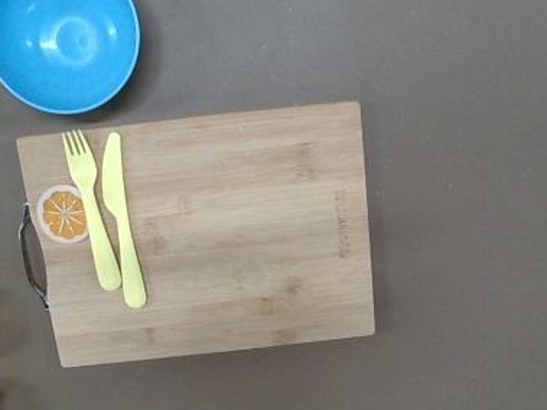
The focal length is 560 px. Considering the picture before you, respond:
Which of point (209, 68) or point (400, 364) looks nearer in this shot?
point (209, 68)

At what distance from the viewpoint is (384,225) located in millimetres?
569

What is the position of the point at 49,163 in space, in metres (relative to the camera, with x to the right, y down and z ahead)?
(-0.213, -0.039, 0.531)

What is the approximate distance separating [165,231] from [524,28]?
0.397 meters

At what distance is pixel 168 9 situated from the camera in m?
0.528

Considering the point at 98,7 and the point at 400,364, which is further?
the point at 400,364

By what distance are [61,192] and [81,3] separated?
0.570 feet

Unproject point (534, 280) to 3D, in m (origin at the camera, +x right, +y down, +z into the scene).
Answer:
(0.274, 0.080, 0.586)

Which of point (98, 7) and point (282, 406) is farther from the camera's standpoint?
point (282, 406)

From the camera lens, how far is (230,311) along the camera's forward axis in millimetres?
562

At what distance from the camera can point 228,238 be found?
0.550m

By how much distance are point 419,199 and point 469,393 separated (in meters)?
0.224

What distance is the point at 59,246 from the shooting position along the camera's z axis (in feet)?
1.780

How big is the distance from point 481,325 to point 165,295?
333 millimetres

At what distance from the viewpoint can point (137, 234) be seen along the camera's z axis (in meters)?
0.544

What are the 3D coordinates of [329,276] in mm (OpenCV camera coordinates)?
(57, 72, 561)

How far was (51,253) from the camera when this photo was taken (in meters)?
0.543

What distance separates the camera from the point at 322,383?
0.592m

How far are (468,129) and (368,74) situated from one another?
4.46 inches

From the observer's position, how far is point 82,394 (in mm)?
582

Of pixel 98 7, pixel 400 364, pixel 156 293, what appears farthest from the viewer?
pixel 400 364

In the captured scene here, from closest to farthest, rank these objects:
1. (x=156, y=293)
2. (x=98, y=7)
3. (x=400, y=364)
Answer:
(x=98, y=7) → (x=156, y=293) → (x=400, y=364)

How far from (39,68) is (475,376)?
1.767ft
